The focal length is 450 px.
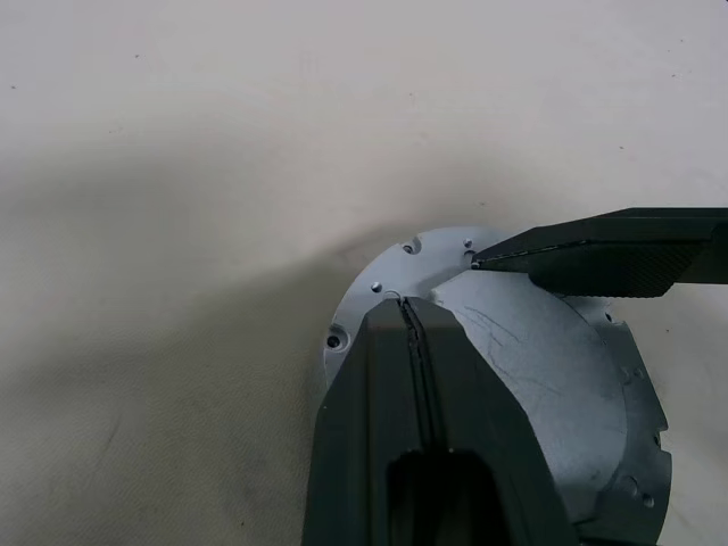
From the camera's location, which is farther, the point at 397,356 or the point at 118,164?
the point at 118,164

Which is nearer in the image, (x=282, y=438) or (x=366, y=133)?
(x=282, y=438)

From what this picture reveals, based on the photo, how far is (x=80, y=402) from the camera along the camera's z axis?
0.101 meters

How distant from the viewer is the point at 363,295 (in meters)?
0.116

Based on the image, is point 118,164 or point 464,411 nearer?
point 464,411

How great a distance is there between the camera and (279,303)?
0.124 meters

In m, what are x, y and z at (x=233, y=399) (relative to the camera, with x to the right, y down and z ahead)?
(-0.032, 0.031, 0.110)

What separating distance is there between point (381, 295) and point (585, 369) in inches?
2.20

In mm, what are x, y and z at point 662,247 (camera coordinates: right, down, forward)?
(69, -6, 102)

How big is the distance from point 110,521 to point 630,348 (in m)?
0.133

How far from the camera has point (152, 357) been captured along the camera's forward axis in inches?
4.29

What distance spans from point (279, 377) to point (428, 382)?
6.1cm

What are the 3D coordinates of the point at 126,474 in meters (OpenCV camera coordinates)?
(-0.052, 0.044, 0.098)

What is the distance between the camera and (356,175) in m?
0.152

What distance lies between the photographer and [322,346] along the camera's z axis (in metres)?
0.110

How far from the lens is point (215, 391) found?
0.359 feet

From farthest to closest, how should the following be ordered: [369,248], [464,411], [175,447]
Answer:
1. [369,248]
2. [175,447]
3. [464,411]

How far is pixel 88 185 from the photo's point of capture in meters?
0.121

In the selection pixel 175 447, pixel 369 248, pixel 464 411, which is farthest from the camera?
pixel 369 248

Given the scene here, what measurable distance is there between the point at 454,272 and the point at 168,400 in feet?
0.262

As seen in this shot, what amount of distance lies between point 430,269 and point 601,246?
0.139 feet

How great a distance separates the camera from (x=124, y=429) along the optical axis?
0.101 m

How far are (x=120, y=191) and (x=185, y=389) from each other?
0.059 m
